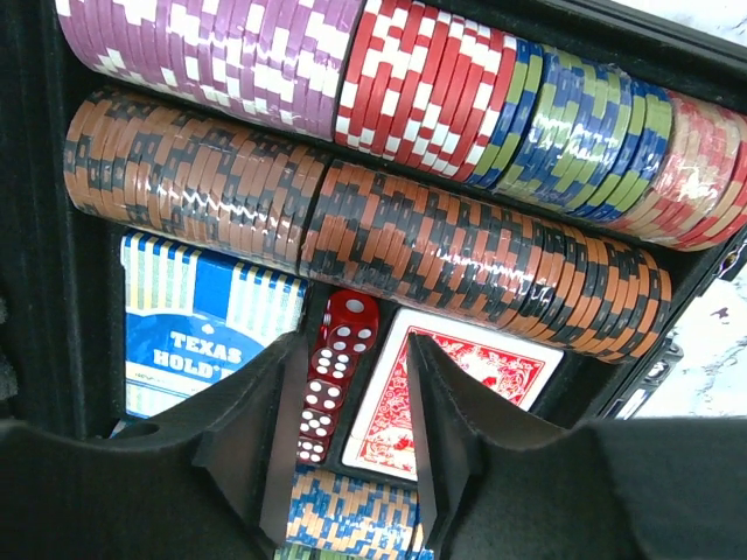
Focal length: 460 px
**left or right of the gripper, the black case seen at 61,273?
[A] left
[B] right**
[A] left

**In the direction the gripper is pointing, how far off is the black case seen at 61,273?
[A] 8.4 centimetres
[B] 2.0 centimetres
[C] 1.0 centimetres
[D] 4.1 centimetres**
[B] 2.0 centimetres

